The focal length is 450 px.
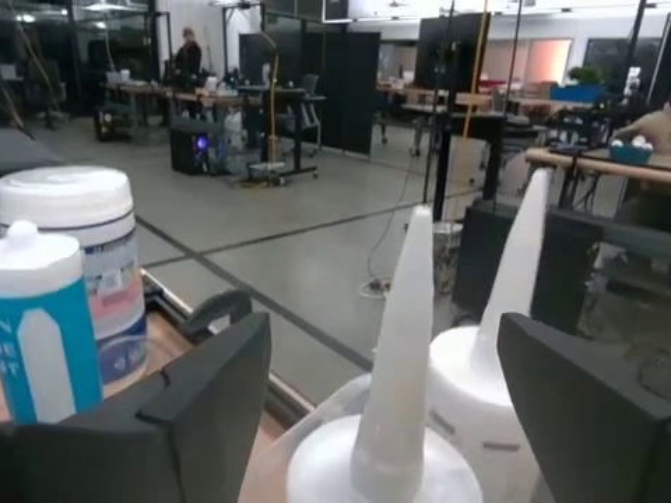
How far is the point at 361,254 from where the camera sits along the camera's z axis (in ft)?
10.136

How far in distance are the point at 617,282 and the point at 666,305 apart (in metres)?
0.280

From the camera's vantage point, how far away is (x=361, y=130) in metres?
5.421

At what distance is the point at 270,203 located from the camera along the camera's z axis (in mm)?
4103

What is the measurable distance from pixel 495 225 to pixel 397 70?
12.294ft

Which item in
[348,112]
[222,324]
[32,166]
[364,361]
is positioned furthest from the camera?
[348,112]

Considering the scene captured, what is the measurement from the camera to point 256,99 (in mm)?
5060

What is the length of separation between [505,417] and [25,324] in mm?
225

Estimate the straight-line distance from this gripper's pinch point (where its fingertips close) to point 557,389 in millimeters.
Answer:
39

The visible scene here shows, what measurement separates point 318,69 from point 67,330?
18.510 feet

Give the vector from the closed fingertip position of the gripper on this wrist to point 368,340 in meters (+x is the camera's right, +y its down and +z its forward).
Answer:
(0.142, 0.397, 2.017)

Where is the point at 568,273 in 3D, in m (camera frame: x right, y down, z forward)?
(1.055, 0.098, 2.022)

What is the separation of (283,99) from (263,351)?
521.9 centimetres

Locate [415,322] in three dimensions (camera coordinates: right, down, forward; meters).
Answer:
(0.017, 0.015, 0.097)

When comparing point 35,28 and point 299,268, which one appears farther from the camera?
point 35,28

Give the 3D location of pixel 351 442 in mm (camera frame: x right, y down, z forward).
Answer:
(4, 51, 121)

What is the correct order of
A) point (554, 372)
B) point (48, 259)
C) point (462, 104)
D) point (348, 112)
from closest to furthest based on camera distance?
point (554, 372) → point (48, 259) → point (462, 104) → point (348, 112)

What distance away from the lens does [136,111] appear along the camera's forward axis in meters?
6.005

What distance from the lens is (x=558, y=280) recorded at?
6.729 ft

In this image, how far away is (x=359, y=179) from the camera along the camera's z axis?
5.110 meters

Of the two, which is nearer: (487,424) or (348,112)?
(487,424)

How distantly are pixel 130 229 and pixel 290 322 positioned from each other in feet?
6.136

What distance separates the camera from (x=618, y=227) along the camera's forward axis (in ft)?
6.929

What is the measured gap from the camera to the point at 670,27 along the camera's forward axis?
3.529 m

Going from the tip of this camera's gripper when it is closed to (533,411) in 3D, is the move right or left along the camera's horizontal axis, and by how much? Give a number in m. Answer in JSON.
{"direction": "right", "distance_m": 0.027}

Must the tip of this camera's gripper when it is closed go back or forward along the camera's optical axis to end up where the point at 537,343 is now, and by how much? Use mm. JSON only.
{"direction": "back", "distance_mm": 22}

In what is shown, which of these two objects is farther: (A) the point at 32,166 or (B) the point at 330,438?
(A) the point at 32,166
